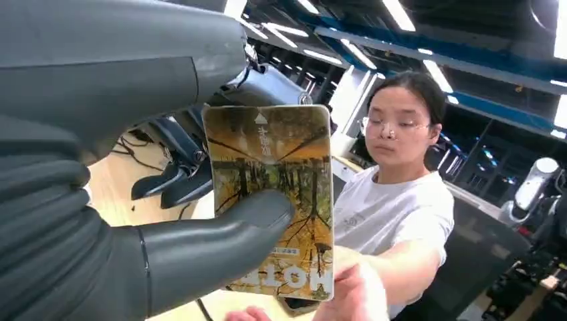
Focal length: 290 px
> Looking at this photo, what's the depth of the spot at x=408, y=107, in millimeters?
608 millimeters.
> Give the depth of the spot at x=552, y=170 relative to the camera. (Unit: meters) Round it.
1.37 meters.
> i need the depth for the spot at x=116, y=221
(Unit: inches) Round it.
18 inches.
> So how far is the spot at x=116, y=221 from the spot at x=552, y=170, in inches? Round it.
71 inches.
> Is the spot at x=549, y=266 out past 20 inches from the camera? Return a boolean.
True
